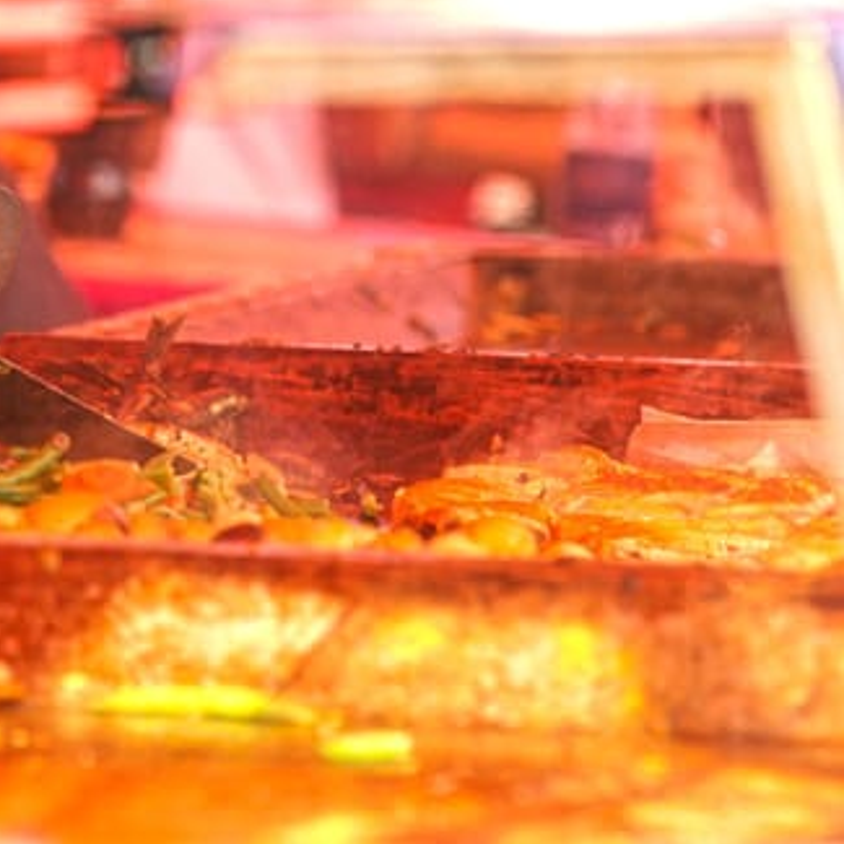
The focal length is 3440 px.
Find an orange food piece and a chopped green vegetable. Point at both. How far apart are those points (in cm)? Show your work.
Orange food piece: at (318, 531), depth ≈ 161.2 cm
Chopped green vegetable: at (203, 705), depth ≈ 148.7 cm
Offset in the image plane ≈ 8.9 cm
Depth offset = 161.2 − 148.7 = 12.5 cm
Straight-line distance = √(offset in the image plane² + depth offset²) = √(8.9² + 12.5²) = 15.3 cm
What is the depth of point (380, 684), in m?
1.475
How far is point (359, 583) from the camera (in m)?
1.470
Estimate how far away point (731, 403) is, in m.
2.024
